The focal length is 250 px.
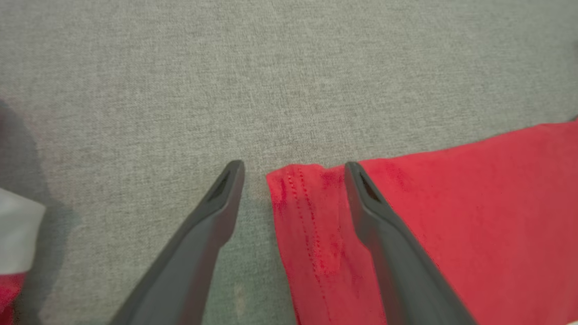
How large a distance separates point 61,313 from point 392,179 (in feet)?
0.519

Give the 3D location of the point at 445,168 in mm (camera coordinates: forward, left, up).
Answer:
(134, -84, -3)

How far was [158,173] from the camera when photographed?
0.386 ft

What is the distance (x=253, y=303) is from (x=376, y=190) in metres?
0.072

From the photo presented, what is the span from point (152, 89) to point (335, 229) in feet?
0.382

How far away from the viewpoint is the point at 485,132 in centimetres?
15.1

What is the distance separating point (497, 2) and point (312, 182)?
227 millimetres

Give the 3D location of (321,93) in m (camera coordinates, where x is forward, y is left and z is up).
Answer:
(0.142, -0.018, 0.039)

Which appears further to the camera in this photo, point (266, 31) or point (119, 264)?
point (266, 31)

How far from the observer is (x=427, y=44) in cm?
16.6

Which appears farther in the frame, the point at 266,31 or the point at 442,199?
the point at 266,31

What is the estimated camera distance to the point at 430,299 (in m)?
0.058

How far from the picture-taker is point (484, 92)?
0.160m

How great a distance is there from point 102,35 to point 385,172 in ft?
0.569

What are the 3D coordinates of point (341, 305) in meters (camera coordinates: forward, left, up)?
(0.110, -0.023, -0.062)

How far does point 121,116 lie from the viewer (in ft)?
0.402

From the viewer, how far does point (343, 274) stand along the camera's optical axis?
114mm

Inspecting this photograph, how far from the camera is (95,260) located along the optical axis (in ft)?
0.342

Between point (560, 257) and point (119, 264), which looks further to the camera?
point (560, 257)

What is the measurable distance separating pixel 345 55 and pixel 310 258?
0.118 metres

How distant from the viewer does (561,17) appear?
0.675 feet
